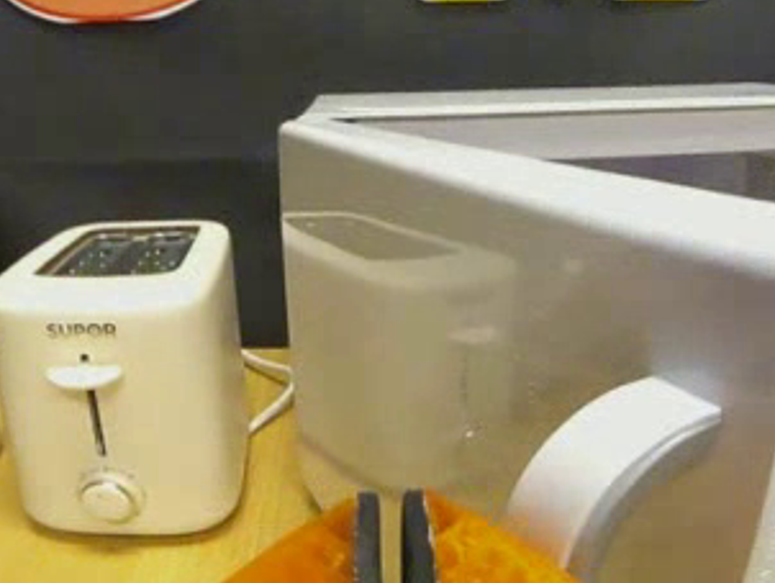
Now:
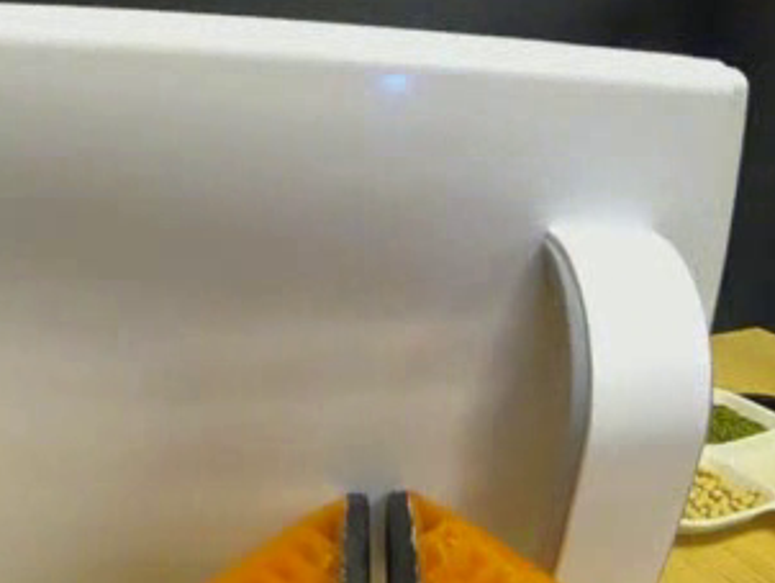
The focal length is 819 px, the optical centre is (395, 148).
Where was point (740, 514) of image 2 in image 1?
out of view
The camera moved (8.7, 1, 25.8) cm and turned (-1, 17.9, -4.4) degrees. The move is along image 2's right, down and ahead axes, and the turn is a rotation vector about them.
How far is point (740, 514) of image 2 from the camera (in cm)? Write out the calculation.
Same point in image 1: out of view, so can't triangulate
Depth ≈ 32.3 cm
